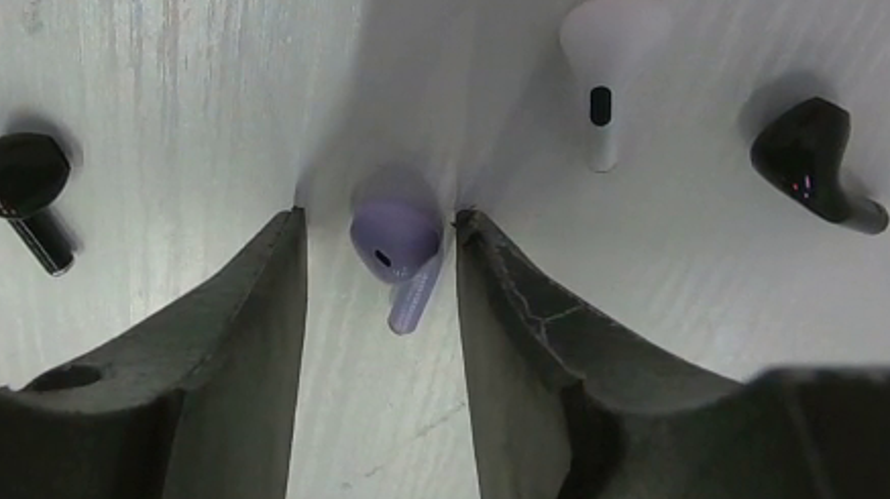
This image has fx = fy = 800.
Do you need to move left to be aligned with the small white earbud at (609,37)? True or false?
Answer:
false
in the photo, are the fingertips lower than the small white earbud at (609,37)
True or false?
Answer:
true
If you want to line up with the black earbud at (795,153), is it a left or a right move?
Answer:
right
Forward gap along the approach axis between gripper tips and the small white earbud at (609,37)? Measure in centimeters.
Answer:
0.7cm
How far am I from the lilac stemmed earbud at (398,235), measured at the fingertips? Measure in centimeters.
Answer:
0.8cm
